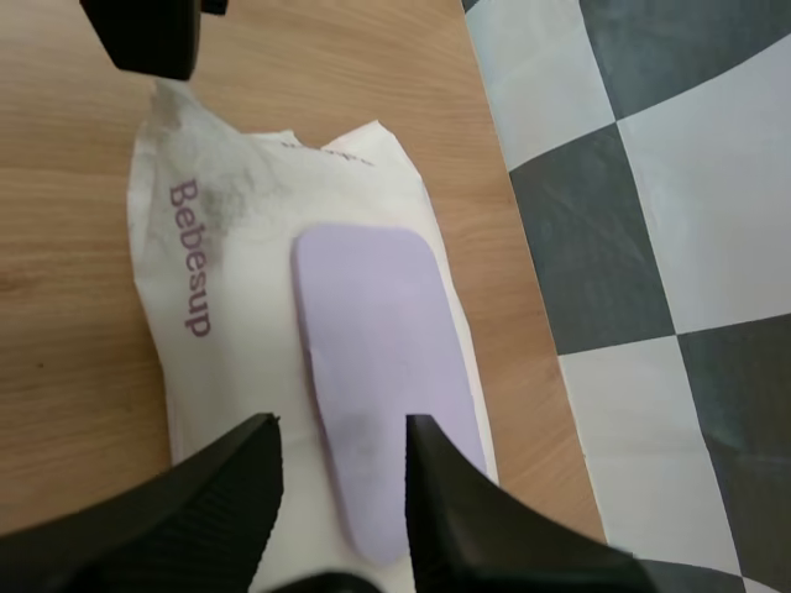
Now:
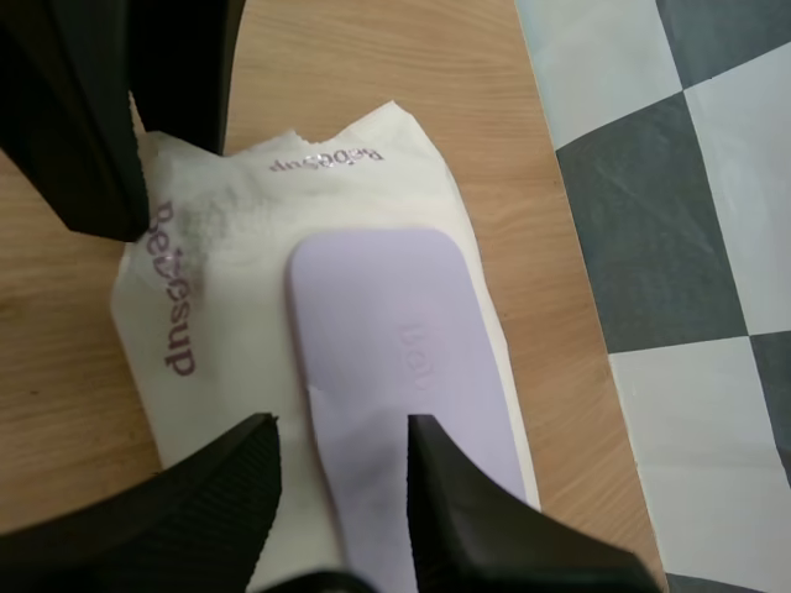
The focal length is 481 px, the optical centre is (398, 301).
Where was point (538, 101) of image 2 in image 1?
[493, 128]
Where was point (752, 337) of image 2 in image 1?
[679, 336]
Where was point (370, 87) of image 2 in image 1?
[344, 107]
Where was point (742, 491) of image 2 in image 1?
[674, 474]
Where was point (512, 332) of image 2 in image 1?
[471, 332]
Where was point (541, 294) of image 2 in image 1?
[498, 299]
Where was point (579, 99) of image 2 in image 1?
[528, 127]
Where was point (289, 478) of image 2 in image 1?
[286, 430]
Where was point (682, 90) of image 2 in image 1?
[615, 121]
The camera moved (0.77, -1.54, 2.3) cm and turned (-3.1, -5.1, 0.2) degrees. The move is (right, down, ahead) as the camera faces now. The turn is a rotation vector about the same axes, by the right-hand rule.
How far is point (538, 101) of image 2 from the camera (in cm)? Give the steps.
Match in image 1: (493, 128)
Lens distortion: small
Corrected for the turn = (493, 128) rotated by (3.1, 5.1, -0.2) degrees = (540, 93)
Shift in y = 93 − 101 = -8 px, too small to triangulate
Depth ≈ 35.3 cm
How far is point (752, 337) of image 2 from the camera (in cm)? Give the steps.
Match in image 1: (679, 336)
Lens distortion: small
Corrected for the turn = (679, 336) rotated by (3.1, 5.1, -0.2) degrees = (739, 310)
Shift in y = 310 − 337 = -27 px
Pixels from centre = 310 − 301 = 9 px
Depth = (focal length × move down − pixels from centre × move ahead) ÷ shift = (481 × (-1.54) − 9 × 2.3) ÷ (-27) = (-740.74 − 20.7) ÷ (-27) = -761.44 ÷ (-27) = 28.2 cm
